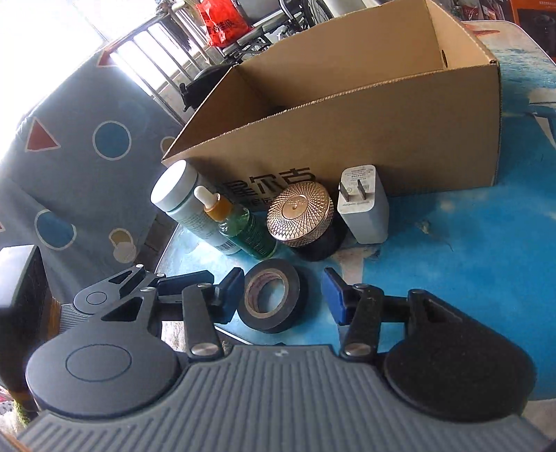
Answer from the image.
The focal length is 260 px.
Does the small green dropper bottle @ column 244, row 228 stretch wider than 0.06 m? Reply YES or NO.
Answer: NO.
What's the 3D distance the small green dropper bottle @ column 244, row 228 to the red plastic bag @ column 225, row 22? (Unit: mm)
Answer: 1421 mm.
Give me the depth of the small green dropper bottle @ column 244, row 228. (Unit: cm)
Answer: 23.1 cm.
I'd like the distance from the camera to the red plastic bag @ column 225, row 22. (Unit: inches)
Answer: 44.4 in.
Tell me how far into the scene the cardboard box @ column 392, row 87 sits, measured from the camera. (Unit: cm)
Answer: 13.2 cm.
